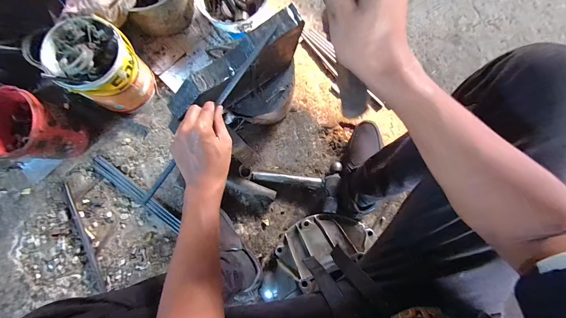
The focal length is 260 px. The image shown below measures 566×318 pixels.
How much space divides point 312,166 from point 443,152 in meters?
0.49

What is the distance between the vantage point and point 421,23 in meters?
0.83

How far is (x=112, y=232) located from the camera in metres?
0.70

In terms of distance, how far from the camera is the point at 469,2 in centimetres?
85.0

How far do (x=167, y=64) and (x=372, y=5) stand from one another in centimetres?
73.4

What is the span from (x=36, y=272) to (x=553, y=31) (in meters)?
1.67

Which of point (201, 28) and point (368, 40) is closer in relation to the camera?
point (368, 40)

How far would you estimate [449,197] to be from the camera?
284 mm

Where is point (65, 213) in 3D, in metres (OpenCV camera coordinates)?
(-0.599, 0.149, 0.698)

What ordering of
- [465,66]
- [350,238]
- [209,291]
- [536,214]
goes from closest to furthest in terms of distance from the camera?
[536,214] → [209,291] → [350,238] → [465,66]

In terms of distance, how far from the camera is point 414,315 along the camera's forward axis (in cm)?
29.8

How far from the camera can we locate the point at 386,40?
213 mm

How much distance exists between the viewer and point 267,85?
22.48 inches

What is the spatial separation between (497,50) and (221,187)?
95.2 cm

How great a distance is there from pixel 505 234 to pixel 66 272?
924 mm

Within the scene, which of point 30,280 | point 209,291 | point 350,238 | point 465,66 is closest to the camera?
point 209,291

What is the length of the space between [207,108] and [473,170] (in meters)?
0.34

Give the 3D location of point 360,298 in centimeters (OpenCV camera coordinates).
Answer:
(10.5, 19.2, 35.5)

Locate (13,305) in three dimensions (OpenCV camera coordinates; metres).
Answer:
(-0.691, 0.377, 0.649)

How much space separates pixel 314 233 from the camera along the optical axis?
62.8 centimetres

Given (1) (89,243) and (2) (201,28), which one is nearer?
(1) (89,243)

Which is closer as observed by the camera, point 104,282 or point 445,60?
point 104,282

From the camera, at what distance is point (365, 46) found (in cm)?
21.9
